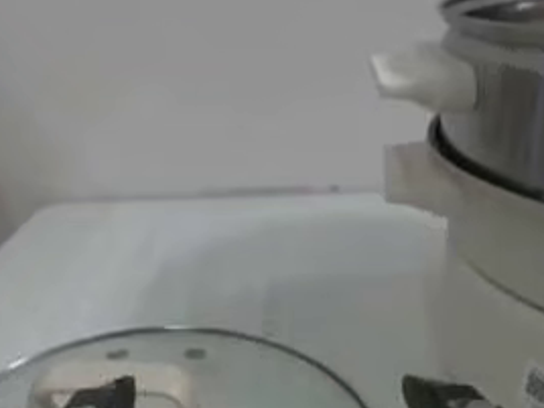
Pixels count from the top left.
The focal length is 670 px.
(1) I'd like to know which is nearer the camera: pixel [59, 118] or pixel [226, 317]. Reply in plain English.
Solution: When pixel [59, 118] and pixel [226, 317] are compared by distance to the camera, the closer is pixel [226, 317].
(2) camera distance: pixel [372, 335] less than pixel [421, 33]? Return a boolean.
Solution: True
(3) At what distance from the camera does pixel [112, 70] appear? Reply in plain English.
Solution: From the lens, pixel [112, 70] is about 697 mm away.
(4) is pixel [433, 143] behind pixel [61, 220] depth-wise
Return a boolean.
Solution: False
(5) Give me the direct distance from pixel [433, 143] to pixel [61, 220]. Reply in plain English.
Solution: The 3D distance between pixel [433, 143] and pixel [61, 220] comes to 447 mm.
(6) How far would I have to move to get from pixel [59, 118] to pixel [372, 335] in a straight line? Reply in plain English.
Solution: The distance separating pixel [59, 118] and pixel [372, 335] is roughly 433 mm.
